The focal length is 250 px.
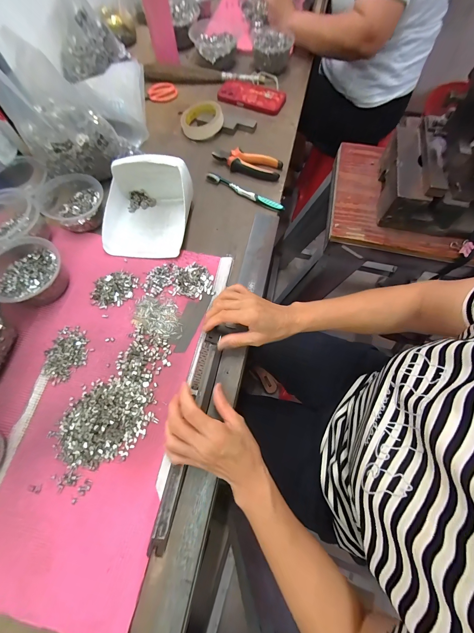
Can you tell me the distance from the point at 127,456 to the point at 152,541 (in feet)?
0.338

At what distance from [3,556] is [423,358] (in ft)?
1.787

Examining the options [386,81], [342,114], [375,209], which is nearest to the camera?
[375,209]

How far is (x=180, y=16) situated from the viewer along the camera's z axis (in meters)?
0.693

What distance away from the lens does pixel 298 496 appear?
1.602 ft

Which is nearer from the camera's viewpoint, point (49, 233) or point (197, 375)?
point (197, 375)

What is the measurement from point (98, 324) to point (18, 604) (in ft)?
1.122

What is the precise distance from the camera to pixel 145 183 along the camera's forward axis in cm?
50.5

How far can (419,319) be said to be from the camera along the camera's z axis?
0.372 m

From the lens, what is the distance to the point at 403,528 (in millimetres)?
209

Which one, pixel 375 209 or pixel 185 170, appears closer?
pixel 185 170

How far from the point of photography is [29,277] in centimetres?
42.8

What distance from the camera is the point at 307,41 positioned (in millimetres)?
696

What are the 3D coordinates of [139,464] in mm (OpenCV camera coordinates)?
(-132, 201, 345)

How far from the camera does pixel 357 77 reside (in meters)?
0.778

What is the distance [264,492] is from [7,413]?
379 millimetres

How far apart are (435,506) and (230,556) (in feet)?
2.530

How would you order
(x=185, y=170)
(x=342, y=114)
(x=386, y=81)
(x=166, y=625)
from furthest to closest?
(x=342, y=114) → (x=386, y=81) → (x=185, y=170) → (x=166, y=625)

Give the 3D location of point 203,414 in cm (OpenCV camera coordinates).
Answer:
(-4.1, 11.8, 30.6)

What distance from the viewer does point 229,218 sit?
50.9cm

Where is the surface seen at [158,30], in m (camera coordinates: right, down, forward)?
(-0.201, -0.733, 0.650)

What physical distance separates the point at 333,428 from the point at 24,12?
108.4 cm

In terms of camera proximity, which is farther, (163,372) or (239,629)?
(239,629)
